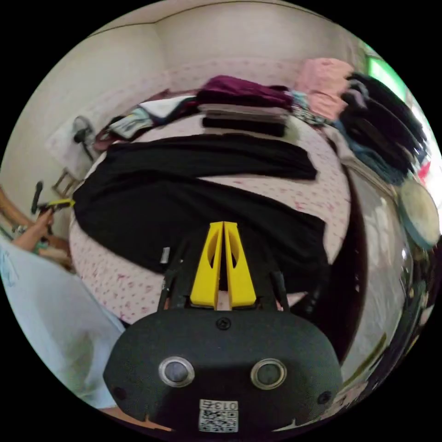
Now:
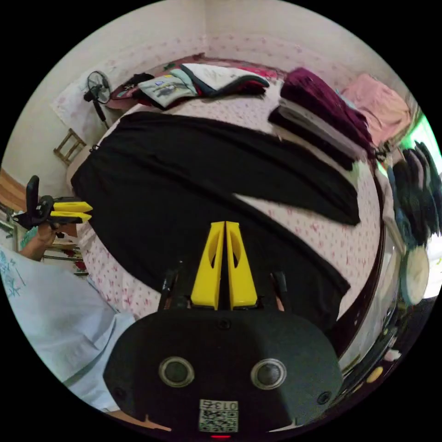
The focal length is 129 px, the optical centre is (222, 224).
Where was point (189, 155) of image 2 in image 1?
[142, 164]
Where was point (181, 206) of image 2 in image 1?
[132, 195]
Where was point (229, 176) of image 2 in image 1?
[165, 168]
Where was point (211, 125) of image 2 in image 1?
[159, 142]
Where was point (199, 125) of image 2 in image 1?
[152, 144]
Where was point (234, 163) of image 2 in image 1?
[170, 160]
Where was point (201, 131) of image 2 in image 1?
[153, 148]
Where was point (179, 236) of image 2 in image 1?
[128, 214]
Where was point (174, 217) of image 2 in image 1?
[127, 202]
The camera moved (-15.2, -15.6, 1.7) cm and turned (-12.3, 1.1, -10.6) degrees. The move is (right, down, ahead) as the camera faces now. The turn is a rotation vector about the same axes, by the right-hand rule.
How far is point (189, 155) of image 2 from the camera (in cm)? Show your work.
In image 1: (142, 164)
Lens distortion: too large to triangulate
Estimated depth ≈ 29.2 cm
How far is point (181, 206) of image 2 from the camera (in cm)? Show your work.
In image 1: (132, 195)
Lens distortion: too large to triangulate
Estimated depth ≈ 26.1 cm
